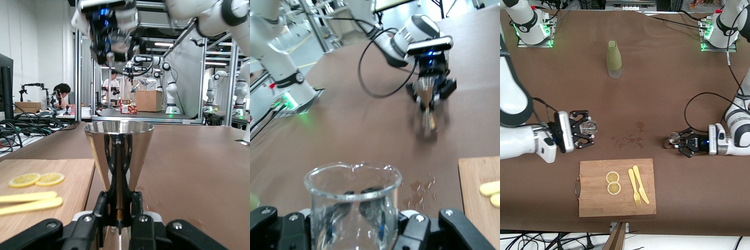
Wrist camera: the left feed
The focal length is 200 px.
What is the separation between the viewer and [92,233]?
106 mm

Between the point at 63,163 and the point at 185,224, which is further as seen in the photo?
the point at 63,163

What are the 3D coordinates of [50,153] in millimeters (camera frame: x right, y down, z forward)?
(-246, 94, 672)

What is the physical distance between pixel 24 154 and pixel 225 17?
2.451ft

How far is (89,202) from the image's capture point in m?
0.36

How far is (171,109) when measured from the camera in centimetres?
275.5

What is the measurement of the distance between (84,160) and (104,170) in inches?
17.19

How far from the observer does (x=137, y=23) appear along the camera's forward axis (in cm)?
42.1

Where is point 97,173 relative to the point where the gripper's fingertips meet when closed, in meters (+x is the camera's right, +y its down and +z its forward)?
(-0.064, 0.057, 0.341)

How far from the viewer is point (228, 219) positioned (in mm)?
312

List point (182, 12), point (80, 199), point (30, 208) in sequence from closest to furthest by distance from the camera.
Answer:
point (30, 208), point (80, 199), point (182, 12)

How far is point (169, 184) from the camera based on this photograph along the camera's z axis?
446 millimetres

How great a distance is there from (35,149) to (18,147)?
10.0 centimetres

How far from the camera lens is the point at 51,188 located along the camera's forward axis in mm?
372

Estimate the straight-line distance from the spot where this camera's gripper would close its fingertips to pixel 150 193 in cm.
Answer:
25.7

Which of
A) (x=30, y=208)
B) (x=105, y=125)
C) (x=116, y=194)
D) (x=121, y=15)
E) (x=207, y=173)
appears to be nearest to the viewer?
(x=116, y=194)

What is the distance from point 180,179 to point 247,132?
627 mm

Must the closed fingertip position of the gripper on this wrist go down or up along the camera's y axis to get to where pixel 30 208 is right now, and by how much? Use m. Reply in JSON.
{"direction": "down", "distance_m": 0.059}

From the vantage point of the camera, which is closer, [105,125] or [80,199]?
[105,125]

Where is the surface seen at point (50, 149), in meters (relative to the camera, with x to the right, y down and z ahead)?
(-0.266, 0.087, 0.728)

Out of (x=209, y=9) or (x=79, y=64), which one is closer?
(x=209, y=9)

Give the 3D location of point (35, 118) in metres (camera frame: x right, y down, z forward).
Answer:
(-0.542, -0.036, 1.236)

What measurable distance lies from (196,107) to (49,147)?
1.84m

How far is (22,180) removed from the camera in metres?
0.40

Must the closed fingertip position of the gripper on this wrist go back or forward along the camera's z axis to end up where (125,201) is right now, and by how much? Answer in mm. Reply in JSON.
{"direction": "back", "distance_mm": 30}

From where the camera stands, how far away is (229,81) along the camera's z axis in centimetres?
152.3

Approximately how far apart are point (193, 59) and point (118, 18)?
7.397 feet
